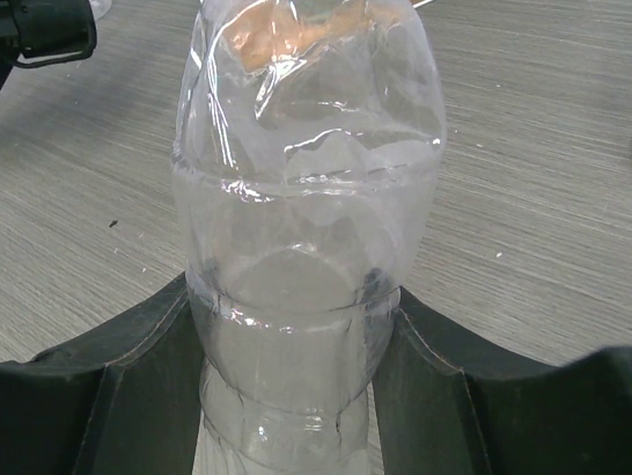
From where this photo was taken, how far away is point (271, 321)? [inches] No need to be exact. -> Point (271, 321) sits about 4 in away.
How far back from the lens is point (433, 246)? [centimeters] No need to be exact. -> It's roughly 30 cm from the lens.
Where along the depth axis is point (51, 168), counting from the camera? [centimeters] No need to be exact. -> Roughly 42 cm from the viewpoint.
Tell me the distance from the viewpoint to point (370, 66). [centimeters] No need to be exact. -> Around 10 cm.
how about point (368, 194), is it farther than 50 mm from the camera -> yep
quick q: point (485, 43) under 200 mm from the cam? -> nope
